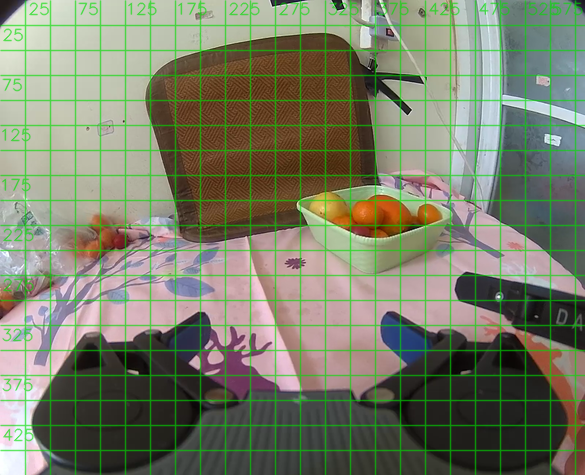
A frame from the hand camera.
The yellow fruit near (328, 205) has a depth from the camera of thirty-five centimetres.
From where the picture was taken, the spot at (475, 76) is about forty-three centimetres away.
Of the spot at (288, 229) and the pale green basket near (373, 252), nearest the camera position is the pale green basket near (373, 252).
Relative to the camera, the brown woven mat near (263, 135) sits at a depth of forty-three centimetres.
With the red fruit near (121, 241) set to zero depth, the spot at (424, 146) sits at thirteen centimetres.
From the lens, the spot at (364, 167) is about fifty centimetres away.
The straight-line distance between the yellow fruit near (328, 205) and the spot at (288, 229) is nine centimetres.
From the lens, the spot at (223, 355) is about twenty-one centimetres away.
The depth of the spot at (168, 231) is forty-three centimetres.
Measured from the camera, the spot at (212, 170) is forty-four centimetres away.
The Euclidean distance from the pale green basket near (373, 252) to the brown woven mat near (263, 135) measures twenty-nine centimetres.
